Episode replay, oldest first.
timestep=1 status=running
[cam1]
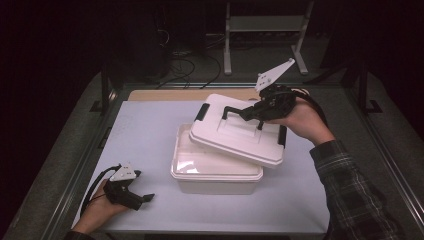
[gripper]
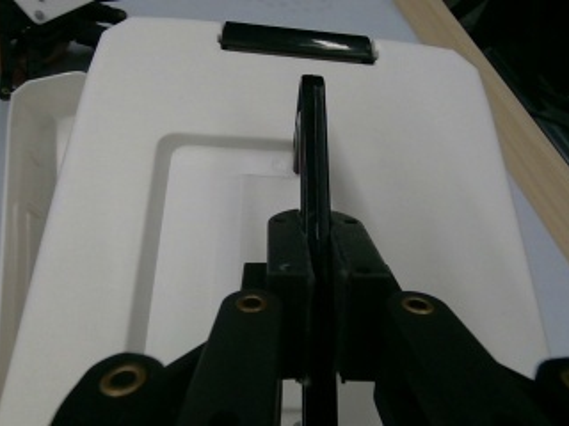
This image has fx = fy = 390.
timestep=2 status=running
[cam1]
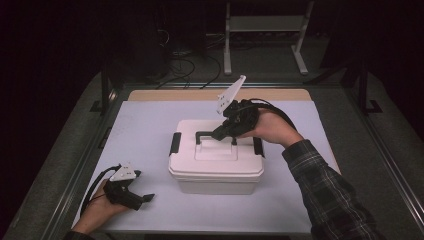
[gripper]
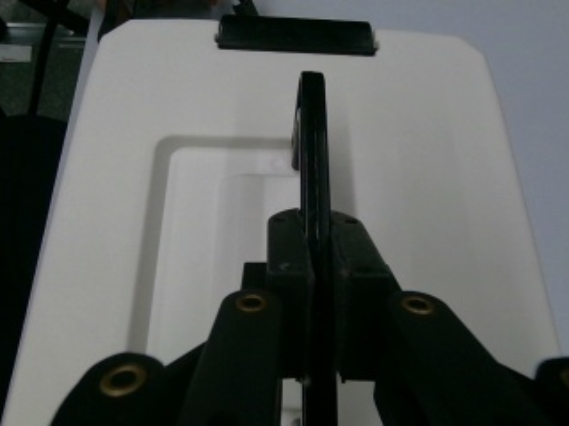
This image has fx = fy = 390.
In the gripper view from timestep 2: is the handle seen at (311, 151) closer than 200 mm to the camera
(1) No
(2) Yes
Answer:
2
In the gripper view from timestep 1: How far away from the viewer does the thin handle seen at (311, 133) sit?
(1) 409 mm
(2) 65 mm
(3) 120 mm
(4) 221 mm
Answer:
3
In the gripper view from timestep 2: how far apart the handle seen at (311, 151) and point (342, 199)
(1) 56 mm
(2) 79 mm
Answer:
1
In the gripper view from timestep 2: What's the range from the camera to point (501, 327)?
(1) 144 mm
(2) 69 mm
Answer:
1
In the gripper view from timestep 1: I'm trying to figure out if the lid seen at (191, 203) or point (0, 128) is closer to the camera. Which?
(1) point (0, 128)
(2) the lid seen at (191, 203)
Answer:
2
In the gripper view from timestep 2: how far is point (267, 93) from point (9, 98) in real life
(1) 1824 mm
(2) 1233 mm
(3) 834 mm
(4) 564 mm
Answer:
2
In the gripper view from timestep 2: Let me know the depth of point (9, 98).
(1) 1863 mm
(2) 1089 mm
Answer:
2
